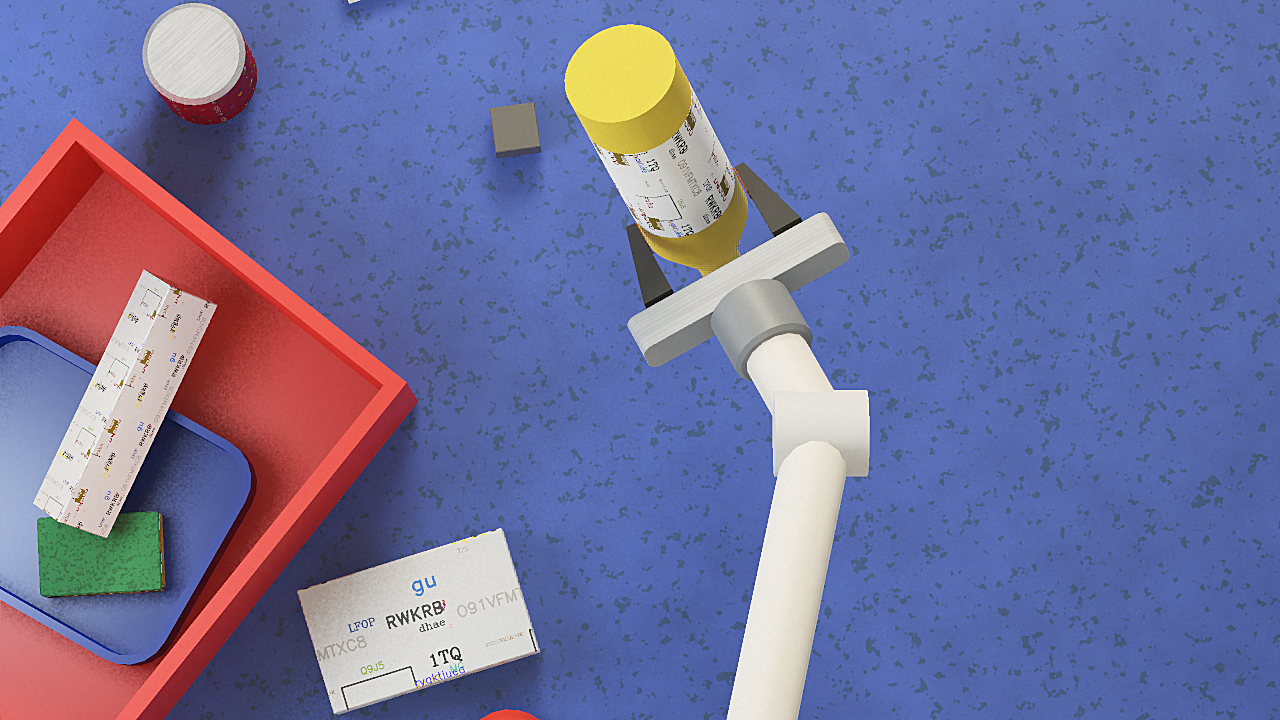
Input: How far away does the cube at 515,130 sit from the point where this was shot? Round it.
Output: 11ft.
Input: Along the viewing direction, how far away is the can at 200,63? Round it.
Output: 10ft.
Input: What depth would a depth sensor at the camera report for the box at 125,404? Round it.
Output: 10ft.
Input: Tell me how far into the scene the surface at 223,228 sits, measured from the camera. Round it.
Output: 11ft.
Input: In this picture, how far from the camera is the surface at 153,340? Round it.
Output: 10ft.
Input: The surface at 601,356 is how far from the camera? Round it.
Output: 11ft.
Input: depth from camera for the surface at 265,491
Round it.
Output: 11ft.
